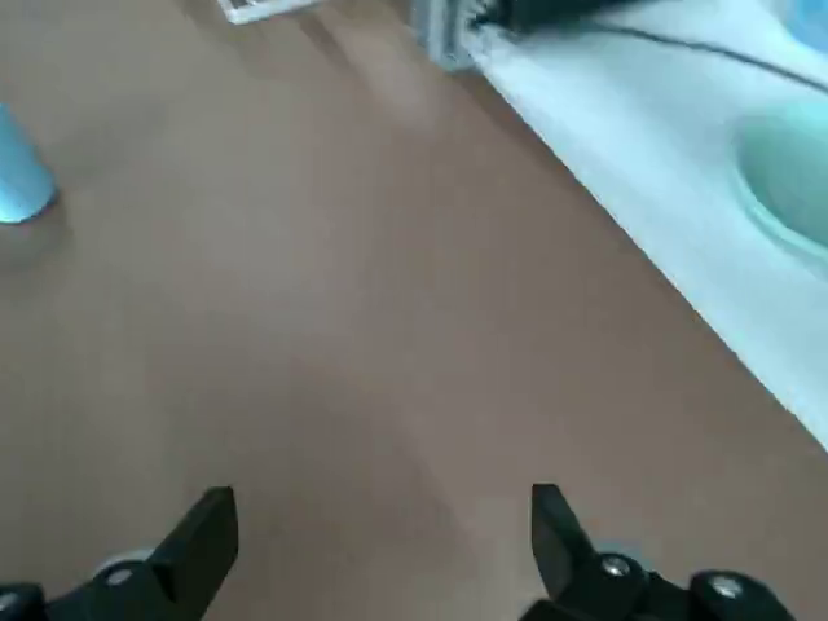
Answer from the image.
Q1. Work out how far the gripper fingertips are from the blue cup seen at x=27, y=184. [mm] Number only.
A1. 425

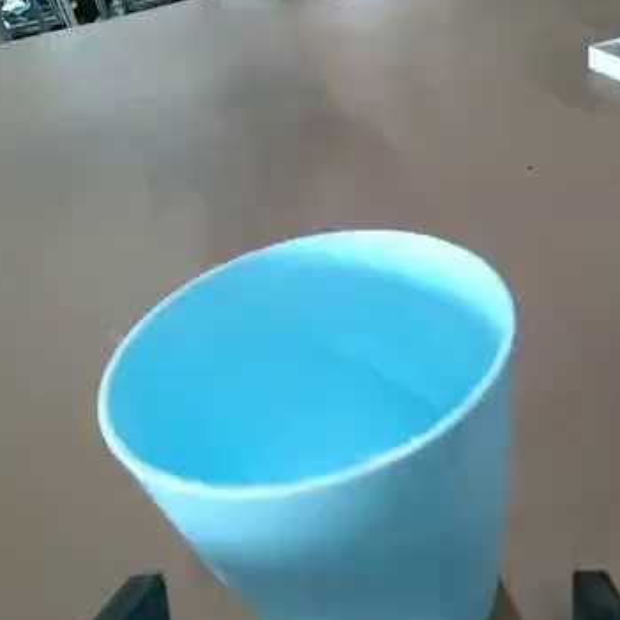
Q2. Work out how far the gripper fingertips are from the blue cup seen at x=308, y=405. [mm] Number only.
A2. 44

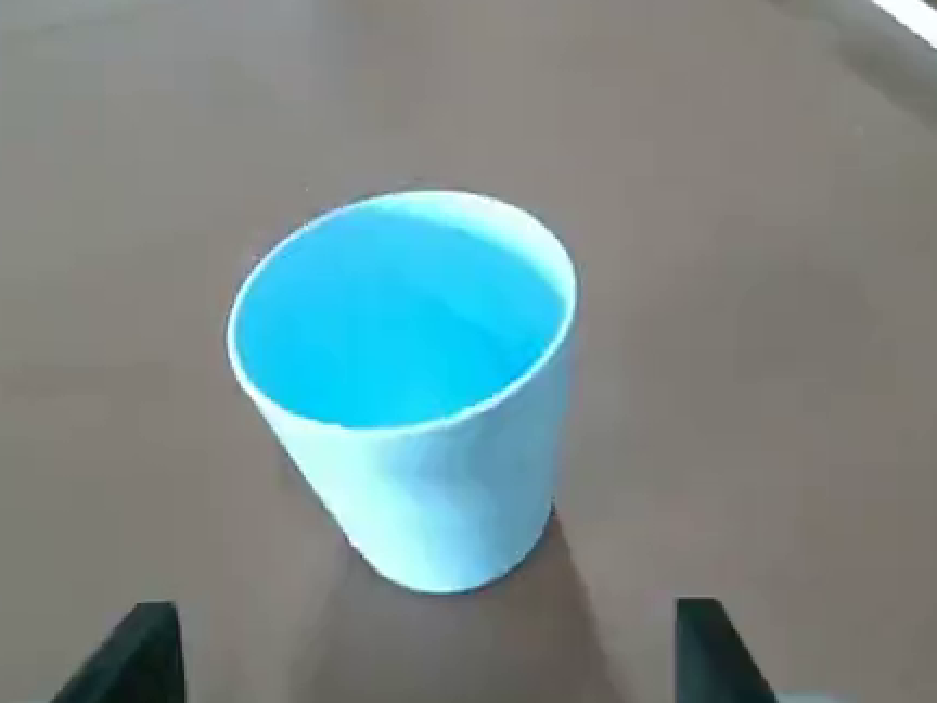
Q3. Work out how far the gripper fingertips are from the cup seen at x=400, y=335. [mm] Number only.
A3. 90

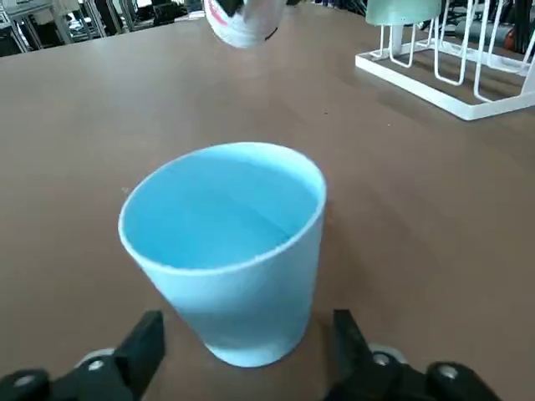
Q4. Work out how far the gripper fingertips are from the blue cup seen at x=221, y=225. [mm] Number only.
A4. 46

